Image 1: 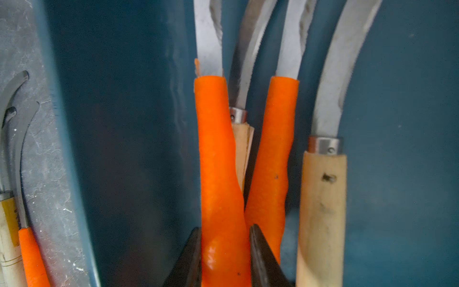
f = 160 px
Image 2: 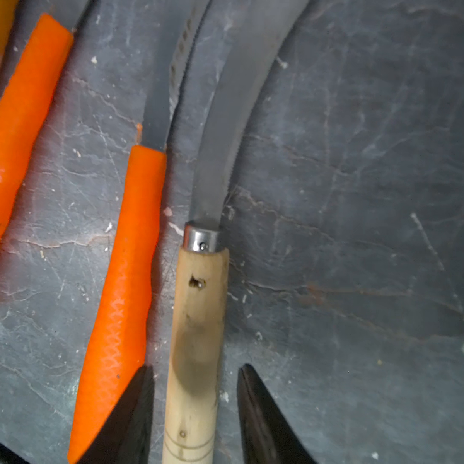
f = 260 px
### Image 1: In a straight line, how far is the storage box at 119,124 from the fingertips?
3.2in

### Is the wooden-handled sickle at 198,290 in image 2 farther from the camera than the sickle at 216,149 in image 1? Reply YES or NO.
YES

